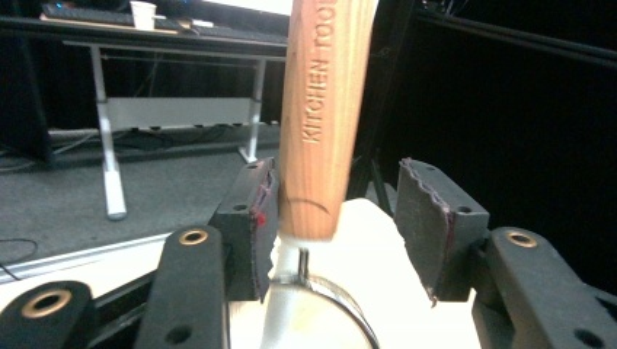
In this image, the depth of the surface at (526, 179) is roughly 104.7 centimeters.
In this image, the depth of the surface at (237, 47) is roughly 102.7 centimeters.
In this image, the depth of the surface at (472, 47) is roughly 112.3 centimeters.
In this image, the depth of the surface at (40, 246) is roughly 111.5 centimeters.
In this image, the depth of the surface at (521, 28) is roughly 103.8 centimeters.
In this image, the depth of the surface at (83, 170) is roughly 152.5 centimeters.
